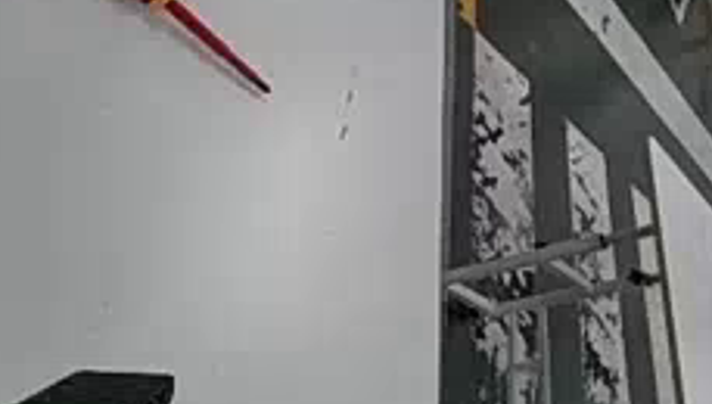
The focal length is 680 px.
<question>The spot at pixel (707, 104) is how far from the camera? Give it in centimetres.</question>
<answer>535.6 cm</answer>
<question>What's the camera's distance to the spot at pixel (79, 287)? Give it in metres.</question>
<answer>0.381 m</answer>
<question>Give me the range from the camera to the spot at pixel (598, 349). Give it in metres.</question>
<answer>2.584 m</answer>
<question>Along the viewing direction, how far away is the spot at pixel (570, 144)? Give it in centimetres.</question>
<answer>290.3 cm</answer>
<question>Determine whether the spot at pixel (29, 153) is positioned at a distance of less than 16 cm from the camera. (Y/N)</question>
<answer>N</answer>
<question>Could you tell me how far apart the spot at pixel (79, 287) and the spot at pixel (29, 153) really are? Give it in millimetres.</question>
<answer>77 mm</answer>
